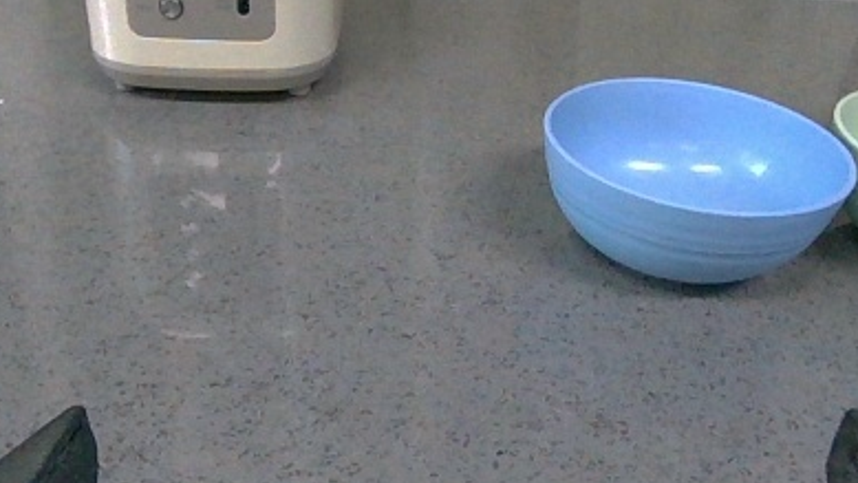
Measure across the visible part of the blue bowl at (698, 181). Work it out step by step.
Real span ≈ 11.5 cm
Edges: (549, 154), (836, 211)
Span in the image = sqrt((836 - 549)^2 + (211 - 154)^2) = 293 px
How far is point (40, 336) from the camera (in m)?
0.34
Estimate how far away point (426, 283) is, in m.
0.39
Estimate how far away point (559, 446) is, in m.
0.30
